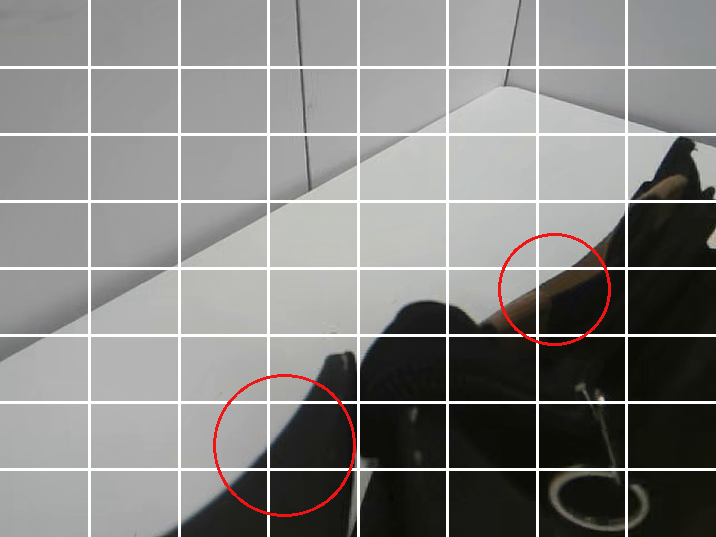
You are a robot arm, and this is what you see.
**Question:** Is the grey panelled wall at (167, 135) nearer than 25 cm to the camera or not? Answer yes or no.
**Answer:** no

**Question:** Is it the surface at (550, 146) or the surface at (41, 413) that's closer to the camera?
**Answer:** the surface at (41, 413)

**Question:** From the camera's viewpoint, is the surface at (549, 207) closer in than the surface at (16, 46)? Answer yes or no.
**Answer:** no

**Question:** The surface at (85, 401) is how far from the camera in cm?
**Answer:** 37.0 cm

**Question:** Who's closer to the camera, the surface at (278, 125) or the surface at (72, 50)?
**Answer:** the surface at (72, 50)

